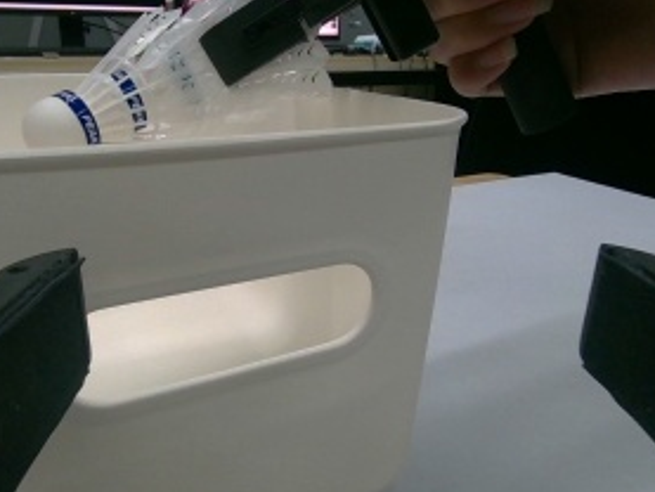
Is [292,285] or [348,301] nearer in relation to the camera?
[348,301]

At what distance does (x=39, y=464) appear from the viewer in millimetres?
117

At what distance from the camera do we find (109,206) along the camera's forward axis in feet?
0.339

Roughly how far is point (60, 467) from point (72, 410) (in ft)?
0.057

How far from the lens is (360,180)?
0.135 m

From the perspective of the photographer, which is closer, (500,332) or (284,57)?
(284,57)

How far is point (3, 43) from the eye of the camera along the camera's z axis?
1796 mm

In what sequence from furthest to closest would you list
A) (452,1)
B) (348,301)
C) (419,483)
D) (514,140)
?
1. (514,140)
2. (348,301)
3. (419,483)
4. (452,1)

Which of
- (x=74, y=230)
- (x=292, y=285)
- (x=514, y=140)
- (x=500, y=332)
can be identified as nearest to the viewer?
(x=74, y=230)

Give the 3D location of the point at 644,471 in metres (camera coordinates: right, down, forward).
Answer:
(0.132, 0.094, 0.229)

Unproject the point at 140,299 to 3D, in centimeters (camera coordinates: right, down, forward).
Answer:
(-4.3, 1.2, 11.4)

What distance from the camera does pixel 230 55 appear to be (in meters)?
0.204

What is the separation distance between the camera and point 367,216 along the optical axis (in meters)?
0.141

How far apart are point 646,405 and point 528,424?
7.24 inches

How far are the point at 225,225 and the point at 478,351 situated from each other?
23.1cm

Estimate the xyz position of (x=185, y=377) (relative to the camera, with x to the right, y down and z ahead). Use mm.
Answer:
(-73, 67, 258)

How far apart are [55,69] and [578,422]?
1342 millimetres

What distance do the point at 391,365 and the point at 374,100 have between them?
104 mm

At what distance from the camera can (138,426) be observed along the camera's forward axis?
0.415ft

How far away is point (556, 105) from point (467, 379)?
0.145 meters

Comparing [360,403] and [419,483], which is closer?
[360,403]

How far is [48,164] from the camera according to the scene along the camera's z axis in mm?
94

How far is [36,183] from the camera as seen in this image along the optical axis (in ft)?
0.311
